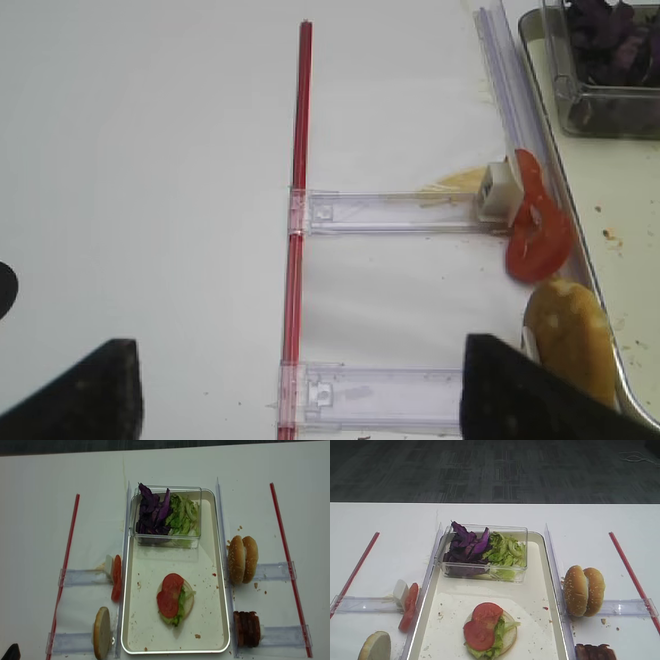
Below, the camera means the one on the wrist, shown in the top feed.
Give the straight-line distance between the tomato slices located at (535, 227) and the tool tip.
0.296 m

